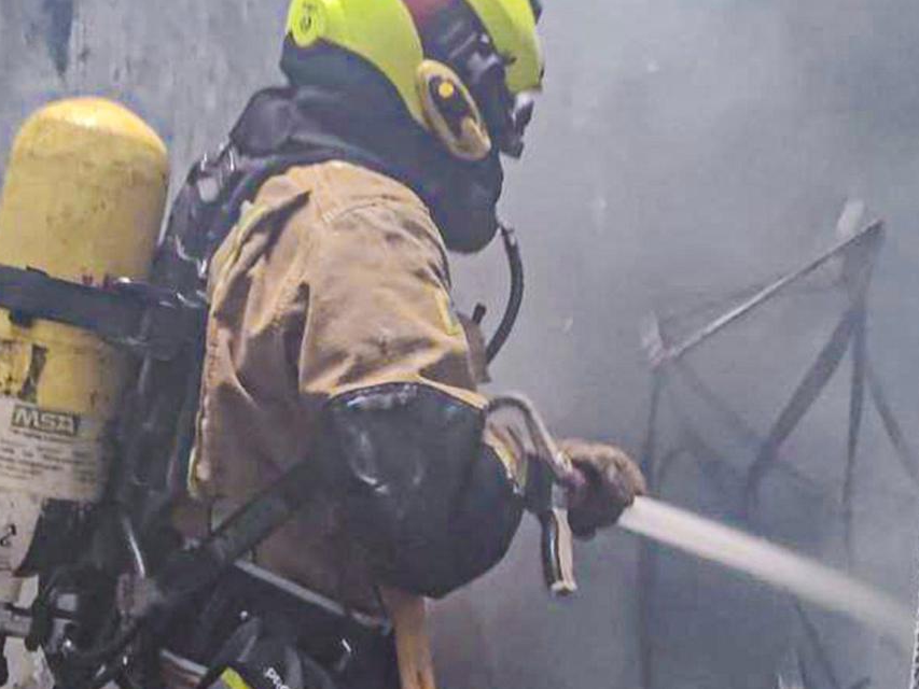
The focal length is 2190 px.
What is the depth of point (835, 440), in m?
2.19
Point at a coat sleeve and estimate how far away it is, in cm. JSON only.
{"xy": [403, 405], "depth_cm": 210.7}
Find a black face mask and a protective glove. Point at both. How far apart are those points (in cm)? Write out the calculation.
Black face mask: at (469, 206), depth ≈ 237.3 cm
Protective glove: at (600, 484), depth ≈ 234.9 cm
Offset in the image plane ≈ 33.2 cm
Depth offset = 237.3 - 234.9 = 2.4 cm
Distance = √(offset in the image plane² + depth offset²) = √(33.2² + 2.4²) = 33.3 cm
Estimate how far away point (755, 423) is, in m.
2.27
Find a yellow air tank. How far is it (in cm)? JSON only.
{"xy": [42, 360], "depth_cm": 226.3}
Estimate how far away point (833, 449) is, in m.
2.19
